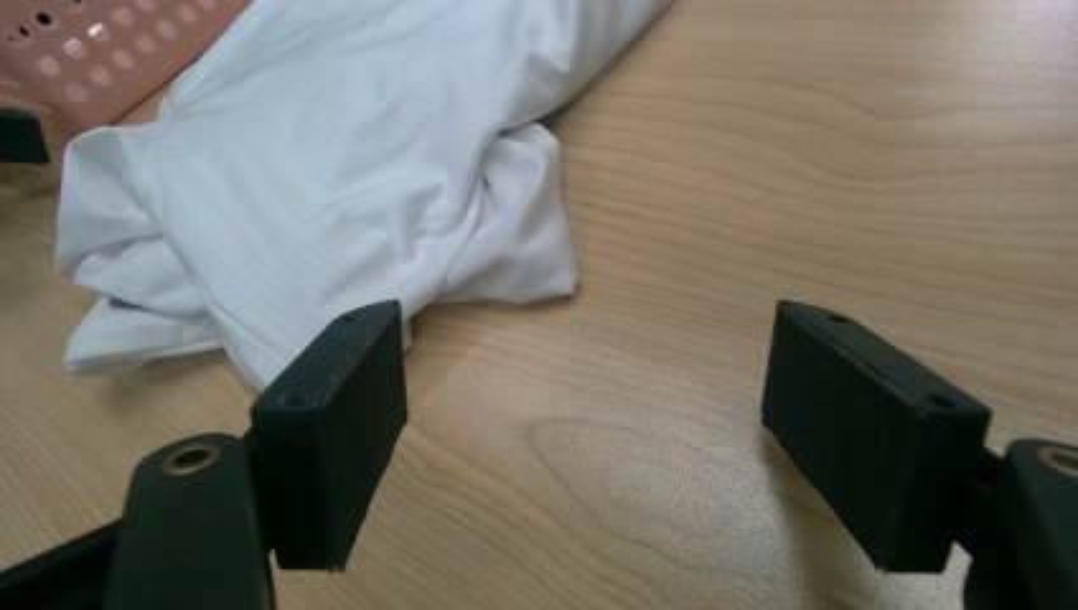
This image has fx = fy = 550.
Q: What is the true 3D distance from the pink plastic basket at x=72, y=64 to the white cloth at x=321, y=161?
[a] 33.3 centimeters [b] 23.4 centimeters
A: b
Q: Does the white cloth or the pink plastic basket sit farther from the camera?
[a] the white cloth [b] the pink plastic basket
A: b
